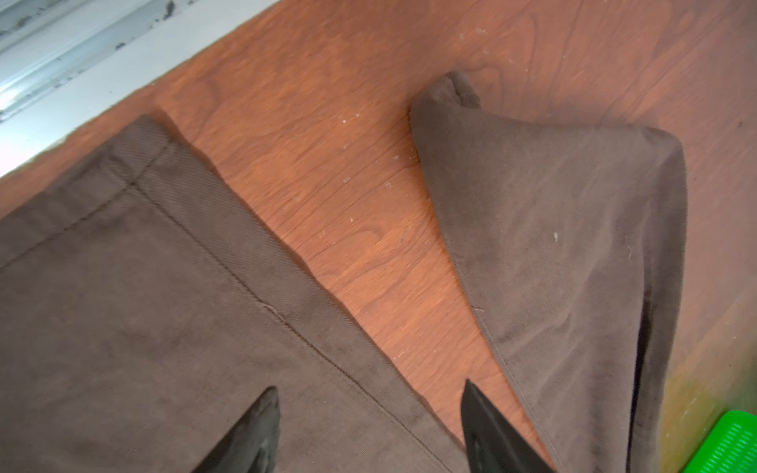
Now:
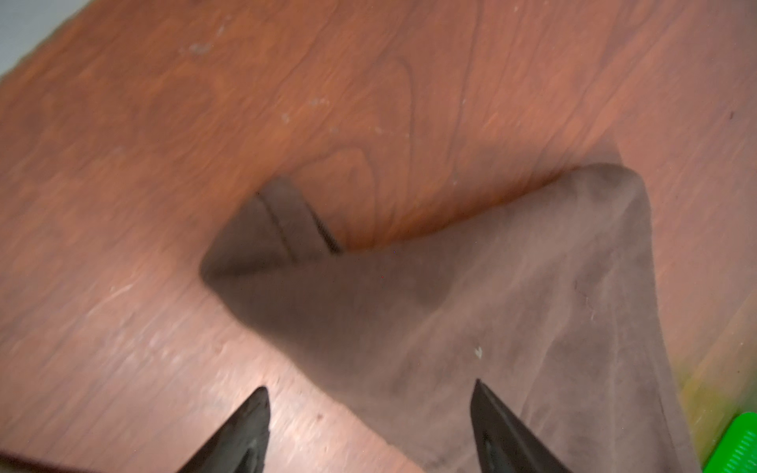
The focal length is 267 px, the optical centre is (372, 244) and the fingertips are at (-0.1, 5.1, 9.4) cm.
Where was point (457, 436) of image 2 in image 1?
[523, 314]
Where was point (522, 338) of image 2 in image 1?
[581, 242]
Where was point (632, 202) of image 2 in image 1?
[669, 158]
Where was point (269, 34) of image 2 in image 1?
out of view
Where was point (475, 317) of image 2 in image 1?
[556, 209]
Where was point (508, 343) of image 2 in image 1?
[572, 242]
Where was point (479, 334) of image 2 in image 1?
[556, 224]
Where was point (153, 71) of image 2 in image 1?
out of view
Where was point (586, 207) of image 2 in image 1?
[642, 143]
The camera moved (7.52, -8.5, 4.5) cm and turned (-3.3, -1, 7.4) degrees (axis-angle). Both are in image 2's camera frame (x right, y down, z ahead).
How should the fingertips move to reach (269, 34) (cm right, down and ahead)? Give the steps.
Same point in image 1: out of view, so can't triangulate
Depth ~ 10.0 cm
Right of the camera ~ -3.9 cm
Down from the camera ~ -7.4 cm
From the fingertips = (right, down, depth) - fingertips = (-3.9, -7.4, 10.0) - (-0.1, 5.1, 9.4) = (-3.8, -12.5, 0.6) cm
Between the fingers? no
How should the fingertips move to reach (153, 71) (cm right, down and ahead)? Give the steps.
Same point in image 1: out of view, so can't triangulate
Depth ~ 9.1 cm
Right of the camera ~ -7.5 cm
Down from the camera ~ -5.5 cm
From the fingertips = (right, down, depth) - fingertips = (-7.5, -5.5, 9.1) - (-0.1, 5.1, 9.4) = (-7.4, -10.6, -0.3) cm
Between the fingers? no
